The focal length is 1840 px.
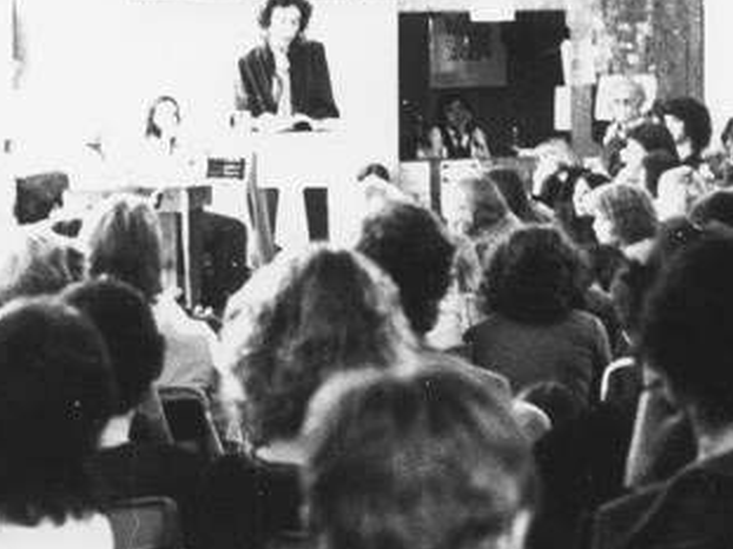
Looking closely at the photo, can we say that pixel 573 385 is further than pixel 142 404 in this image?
Yes

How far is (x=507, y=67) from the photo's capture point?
1570 centimetres

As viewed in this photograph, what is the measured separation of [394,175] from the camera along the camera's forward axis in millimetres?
13552

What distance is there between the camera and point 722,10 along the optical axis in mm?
12374

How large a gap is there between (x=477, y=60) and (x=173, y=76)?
3.05 meters

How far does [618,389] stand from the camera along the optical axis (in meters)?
3.97

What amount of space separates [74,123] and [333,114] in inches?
220

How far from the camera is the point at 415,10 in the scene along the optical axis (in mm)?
13767

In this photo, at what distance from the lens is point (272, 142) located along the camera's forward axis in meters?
7.57

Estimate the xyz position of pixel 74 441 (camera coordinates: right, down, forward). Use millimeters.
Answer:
(-347, 199, 2191)

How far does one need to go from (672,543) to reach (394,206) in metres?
2.12

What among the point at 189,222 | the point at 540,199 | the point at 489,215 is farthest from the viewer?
the point at 540,199

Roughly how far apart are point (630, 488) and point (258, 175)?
184 inches

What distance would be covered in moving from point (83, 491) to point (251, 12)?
1180 centimetres

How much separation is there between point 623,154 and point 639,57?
211 cm

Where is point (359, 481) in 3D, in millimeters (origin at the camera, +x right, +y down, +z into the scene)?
(-6, 183, 1621)

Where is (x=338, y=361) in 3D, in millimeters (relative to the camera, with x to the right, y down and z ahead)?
(-48, 147, 3110)

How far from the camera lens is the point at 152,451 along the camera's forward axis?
118 inches

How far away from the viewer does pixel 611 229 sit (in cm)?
606

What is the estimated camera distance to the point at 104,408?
2277mm

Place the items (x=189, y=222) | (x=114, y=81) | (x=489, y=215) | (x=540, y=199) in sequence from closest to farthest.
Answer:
(x=489, y=215) → (x=189, y=222) → (x=540, y=199) → (x=114, y=81)

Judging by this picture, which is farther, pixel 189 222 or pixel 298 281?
pixel 189 222

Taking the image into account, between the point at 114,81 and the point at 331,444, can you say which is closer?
the point at 331,444
